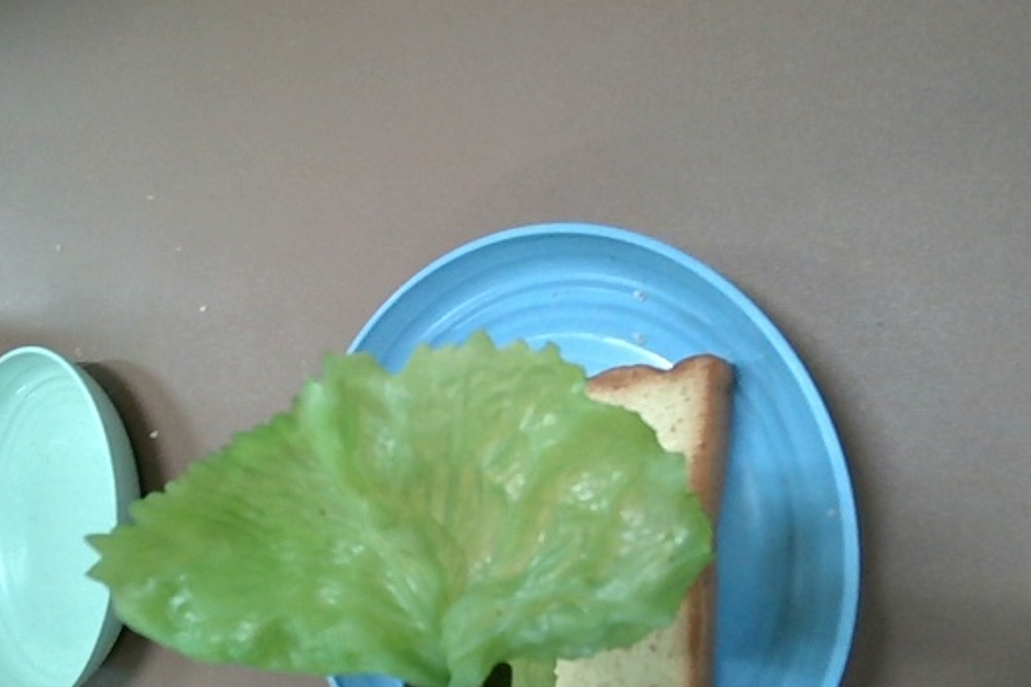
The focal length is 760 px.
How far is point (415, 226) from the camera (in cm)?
30.8
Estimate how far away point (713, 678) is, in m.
0.22
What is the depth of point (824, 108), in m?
0.23
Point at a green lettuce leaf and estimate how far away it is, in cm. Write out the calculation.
Pixel: (445, 519)
Edges: (138, 629), (652, 434)
Span in pixels = √((652 − 138)² + (629 − 434)²) = 550 px
Actual span ≈ 9.7 cm
Distance = focal length × actual span / span in pixels = 760 × 9.7 / 550 = 13.4 cm
